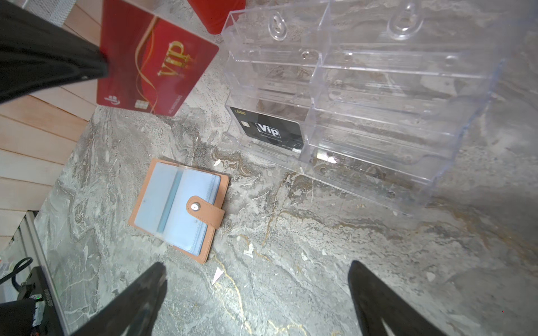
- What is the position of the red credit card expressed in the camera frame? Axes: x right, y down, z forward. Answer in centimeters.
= (-5.9, -6.0, 11.2)
